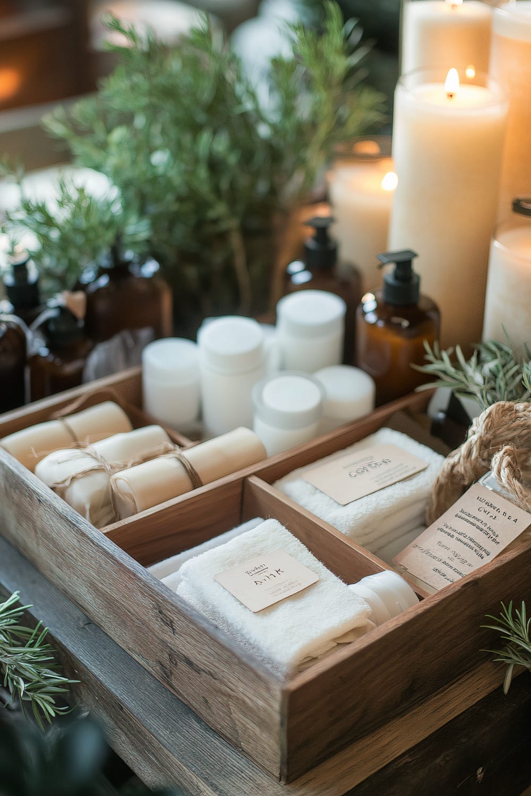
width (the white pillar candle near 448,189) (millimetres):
85
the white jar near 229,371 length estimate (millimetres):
101
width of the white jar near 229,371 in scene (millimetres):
56
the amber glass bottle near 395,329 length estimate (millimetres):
125
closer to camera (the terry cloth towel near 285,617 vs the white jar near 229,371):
terry cloth towel
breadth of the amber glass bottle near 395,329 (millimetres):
69
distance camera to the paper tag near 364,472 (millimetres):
905
